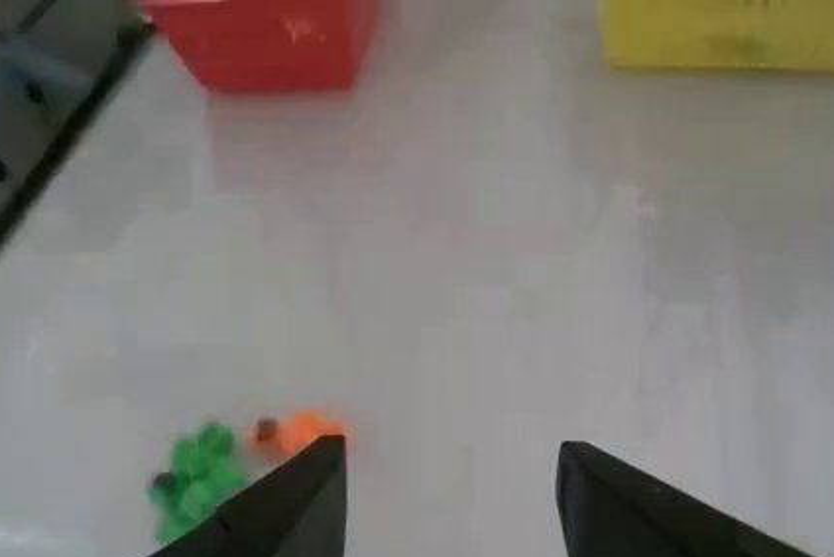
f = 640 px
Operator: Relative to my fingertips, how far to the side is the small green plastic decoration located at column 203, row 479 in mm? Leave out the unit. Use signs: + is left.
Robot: 77
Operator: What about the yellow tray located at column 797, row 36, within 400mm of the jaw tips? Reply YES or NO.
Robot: YES
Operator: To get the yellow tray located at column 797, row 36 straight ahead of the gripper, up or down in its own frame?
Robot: up
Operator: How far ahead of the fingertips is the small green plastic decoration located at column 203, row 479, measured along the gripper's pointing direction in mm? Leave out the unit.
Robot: 97
